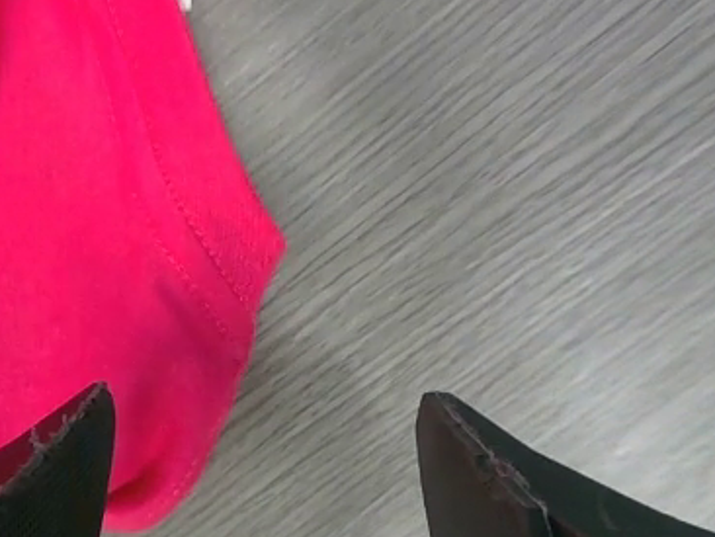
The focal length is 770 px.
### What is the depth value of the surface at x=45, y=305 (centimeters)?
It's 19.0 cm away.

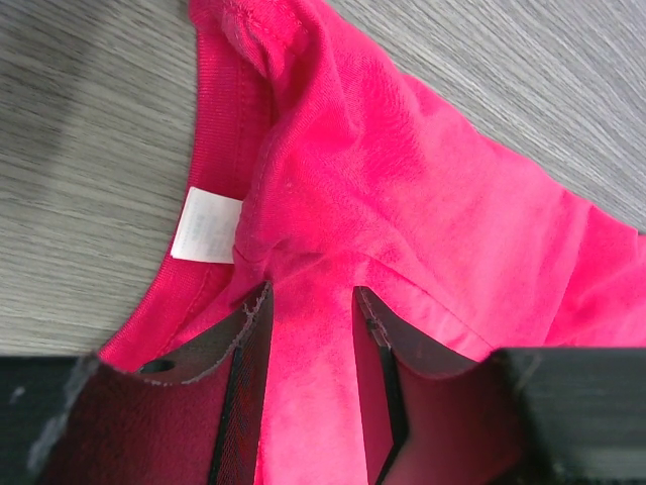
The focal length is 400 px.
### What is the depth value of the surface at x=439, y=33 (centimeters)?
It's 16.6 cm away.

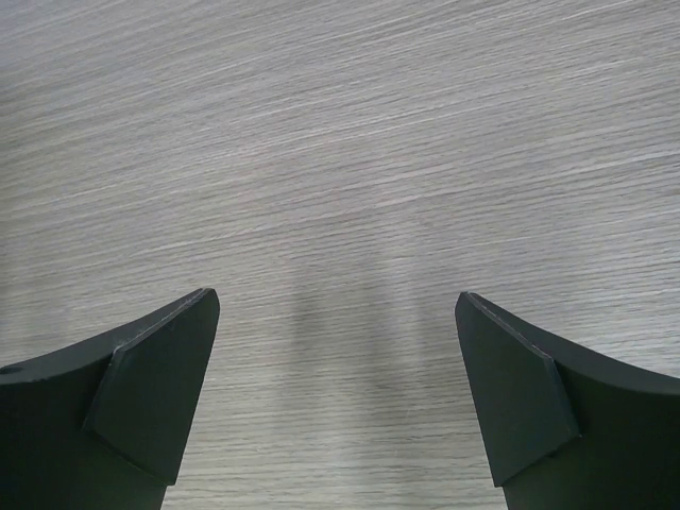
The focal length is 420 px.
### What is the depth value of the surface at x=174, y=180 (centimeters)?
It's 27.0 cm away.

